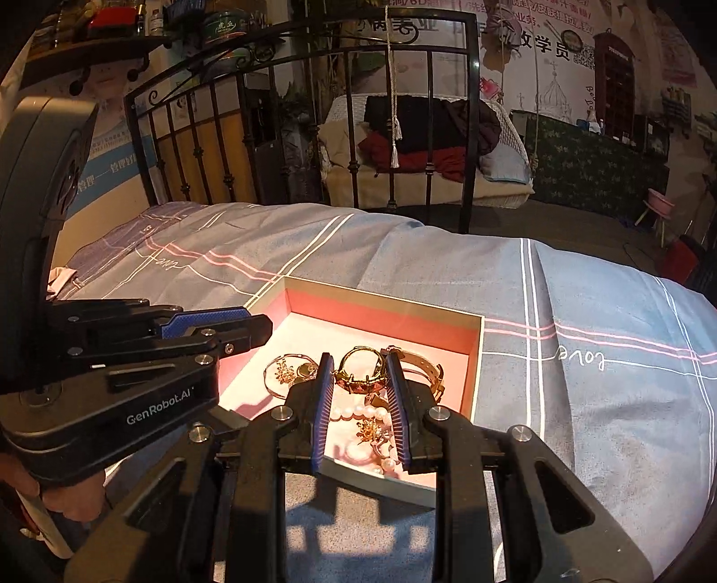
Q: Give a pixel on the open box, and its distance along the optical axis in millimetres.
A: x=476, y=359, 188 mm
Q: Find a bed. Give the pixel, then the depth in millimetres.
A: x=582, y=292, 275 mm
